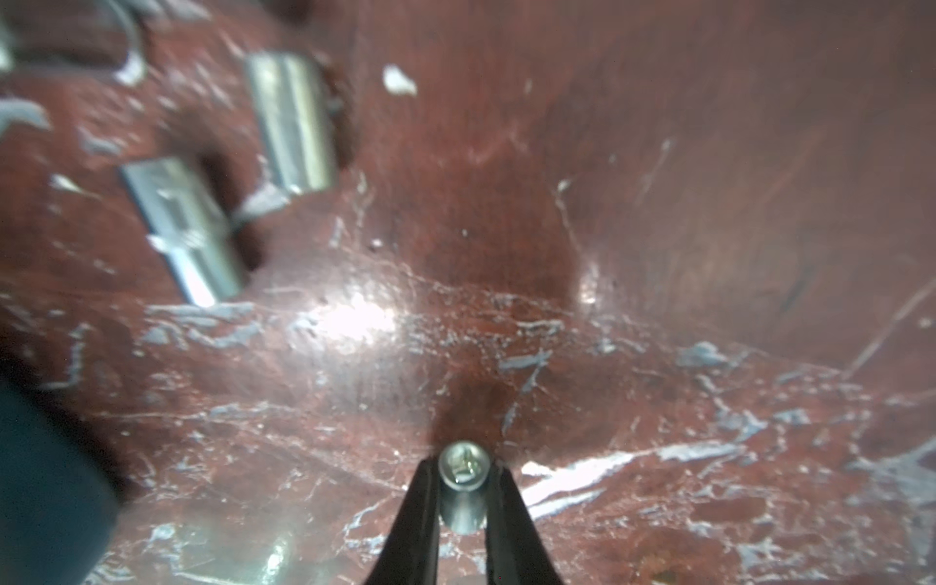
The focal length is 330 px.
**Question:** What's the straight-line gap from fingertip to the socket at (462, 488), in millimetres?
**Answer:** 6 millimetres

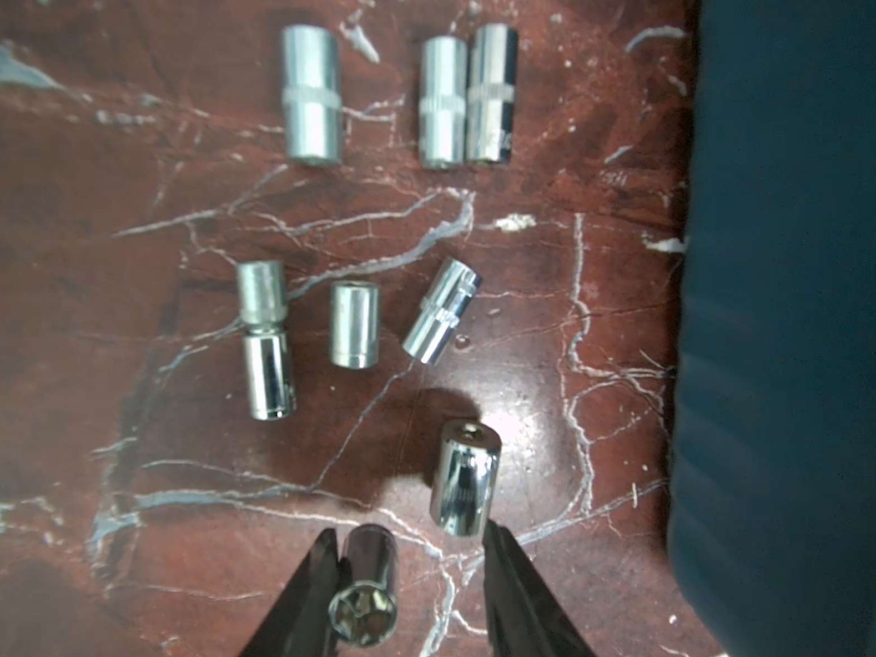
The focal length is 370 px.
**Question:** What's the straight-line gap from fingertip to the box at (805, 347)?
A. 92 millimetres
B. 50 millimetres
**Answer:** A

